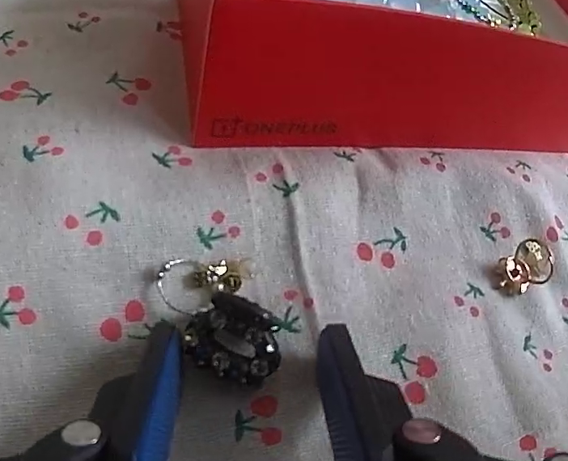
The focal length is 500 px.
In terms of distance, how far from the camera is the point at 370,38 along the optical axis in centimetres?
12.9

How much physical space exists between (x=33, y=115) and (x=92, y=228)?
0.151 feet

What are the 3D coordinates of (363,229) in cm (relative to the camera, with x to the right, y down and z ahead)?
(2.5, 0.0, 15.2)

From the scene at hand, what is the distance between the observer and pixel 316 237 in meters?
0.15

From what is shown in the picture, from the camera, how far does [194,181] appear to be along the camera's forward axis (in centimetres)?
14.4

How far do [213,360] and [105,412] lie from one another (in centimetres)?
3.4

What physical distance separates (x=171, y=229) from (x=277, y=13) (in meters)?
0.06

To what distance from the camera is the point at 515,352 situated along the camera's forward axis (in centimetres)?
14.2

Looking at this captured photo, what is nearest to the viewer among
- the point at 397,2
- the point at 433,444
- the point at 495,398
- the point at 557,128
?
the point at 433,444

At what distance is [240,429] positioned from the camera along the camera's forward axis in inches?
4.39

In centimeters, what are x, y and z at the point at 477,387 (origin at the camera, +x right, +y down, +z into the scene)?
(5.6, 4.5, 13.1)

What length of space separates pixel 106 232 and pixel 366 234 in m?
0.08

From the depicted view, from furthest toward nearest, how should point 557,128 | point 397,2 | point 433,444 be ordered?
point 557,128, point 397,2, point 433,444

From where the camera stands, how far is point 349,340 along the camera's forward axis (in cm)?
11.1

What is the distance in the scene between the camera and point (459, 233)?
0.535 ft

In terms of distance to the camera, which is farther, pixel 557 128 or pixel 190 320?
pixel 557 128

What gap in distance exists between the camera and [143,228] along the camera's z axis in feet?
0.43

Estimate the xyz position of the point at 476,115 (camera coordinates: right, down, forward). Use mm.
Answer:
(70, -41, 166)

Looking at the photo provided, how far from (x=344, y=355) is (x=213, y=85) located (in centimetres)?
8.0

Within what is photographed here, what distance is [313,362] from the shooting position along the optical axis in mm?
125

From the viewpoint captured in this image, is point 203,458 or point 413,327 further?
point 413,327

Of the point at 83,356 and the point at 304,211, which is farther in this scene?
the point at 304,211

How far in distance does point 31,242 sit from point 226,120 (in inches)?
2.64
